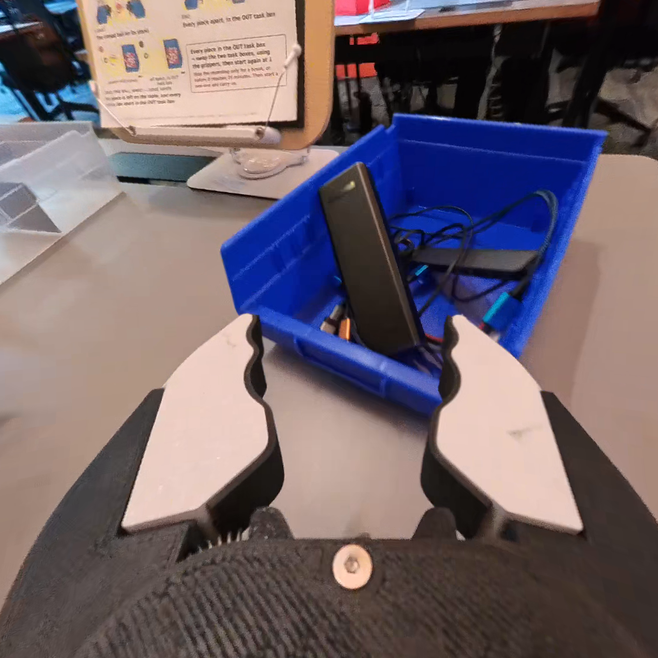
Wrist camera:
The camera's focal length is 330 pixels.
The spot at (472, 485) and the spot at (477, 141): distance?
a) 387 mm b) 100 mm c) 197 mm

a

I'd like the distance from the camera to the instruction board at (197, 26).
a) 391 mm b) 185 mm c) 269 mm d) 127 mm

a

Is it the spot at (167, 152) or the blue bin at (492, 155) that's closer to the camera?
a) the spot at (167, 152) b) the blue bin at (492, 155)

b

